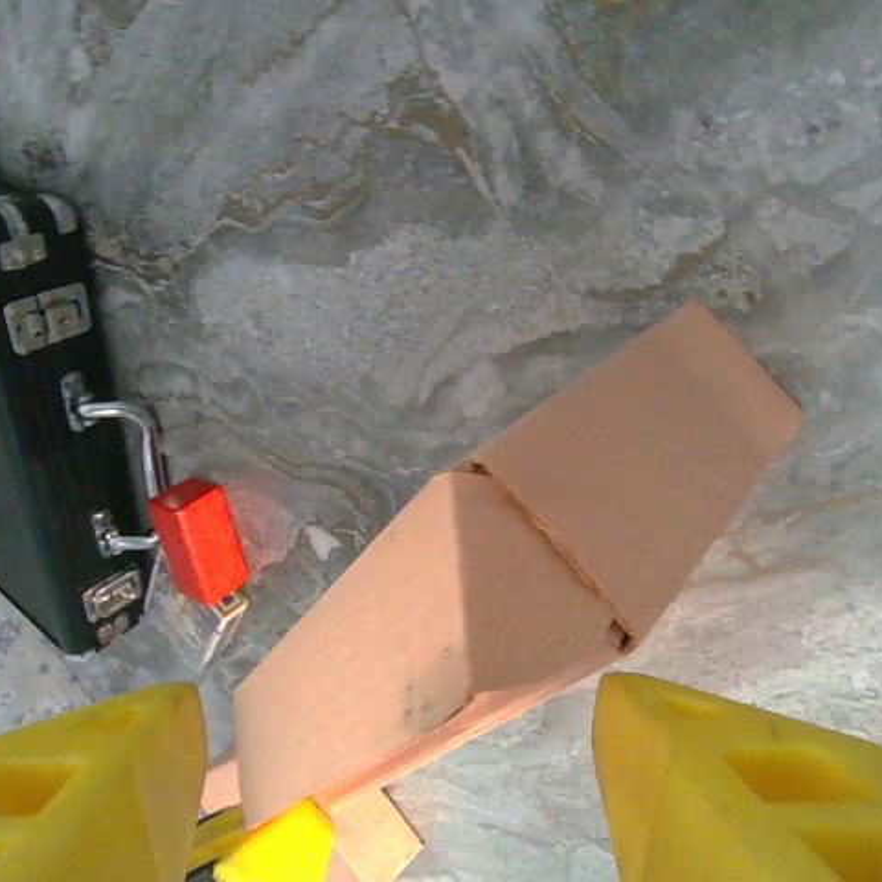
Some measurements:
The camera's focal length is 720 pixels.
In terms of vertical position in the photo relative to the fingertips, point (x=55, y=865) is further down.
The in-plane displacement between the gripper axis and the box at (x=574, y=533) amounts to 0.030 m right and 0.007 m up.
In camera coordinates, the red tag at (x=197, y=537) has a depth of 0.371 m.
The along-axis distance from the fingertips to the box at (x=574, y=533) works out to 0.033 m.
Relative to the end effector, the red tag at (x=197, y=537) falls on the left.
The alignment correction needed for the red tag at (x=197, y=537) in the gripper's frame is 0.101 m left and 0.131 m down.
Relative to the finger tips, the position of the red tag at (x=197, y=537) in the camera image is higher.
